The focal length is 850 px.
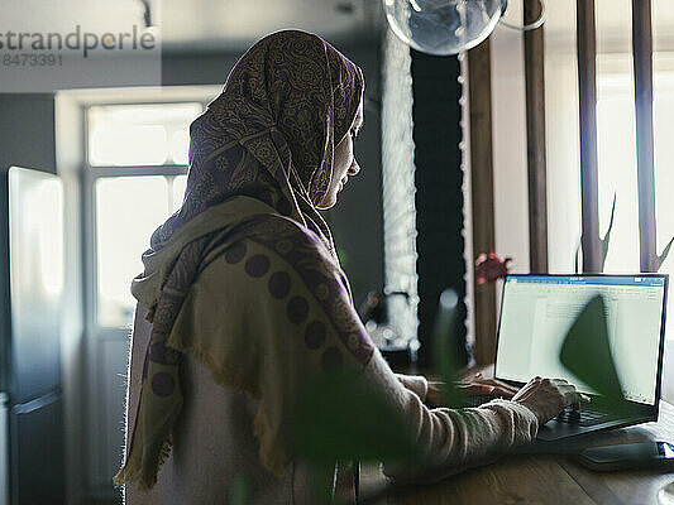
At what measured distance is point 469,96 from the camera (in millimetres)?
2831

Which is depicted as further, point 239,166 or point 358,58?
point 358,58

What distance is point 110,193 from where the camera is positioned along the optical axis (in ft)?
17.3

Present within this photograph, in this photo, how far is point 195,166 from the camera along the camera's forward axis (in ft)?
4.00

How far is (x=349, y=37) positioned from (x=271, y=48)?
3.77 meters

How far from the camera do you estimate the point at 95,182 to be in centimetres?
529

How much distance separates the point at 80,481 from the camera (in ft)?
17.1

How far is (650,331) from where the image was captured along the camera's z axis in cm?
130

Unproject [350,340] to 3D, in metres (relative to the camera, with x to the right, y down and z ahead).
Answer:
(0.02, 0.10, 1.01)

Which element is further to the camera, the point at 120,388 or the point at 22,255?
the point at 120,388

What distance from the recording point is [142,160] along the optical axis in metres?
5.28

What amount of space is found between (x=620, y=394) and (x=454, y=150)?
2.43 m

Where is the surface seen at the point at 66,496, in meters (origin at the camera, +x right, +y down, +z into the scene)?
(-1.59, 1.44, 5.01)

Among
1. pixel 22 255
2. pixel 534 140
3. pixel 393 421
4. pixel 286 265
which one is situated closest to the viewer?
pixel 393 421

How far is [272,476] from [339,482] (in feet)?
2.49

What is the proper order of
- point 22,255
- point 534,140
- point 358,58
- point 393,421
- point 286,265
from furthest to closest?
point 358,58 → point 22,255 → point 534,140 → point 286,265 → point 393,421

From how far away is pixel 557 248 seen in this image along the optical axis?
4.83 metres

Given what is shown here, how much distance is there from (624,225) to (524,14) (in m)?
2.29

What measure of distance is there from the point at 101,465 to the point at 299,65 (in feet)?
14.7

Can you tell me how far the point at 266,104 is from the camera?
1.27 metres

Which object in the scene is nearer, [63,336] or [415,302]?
[415,302]

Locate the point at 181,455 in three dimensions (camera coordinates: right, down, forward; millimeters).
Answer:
(-212, 276, 1156)

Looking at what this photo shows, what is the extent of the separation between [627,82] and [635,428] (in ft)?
12.2
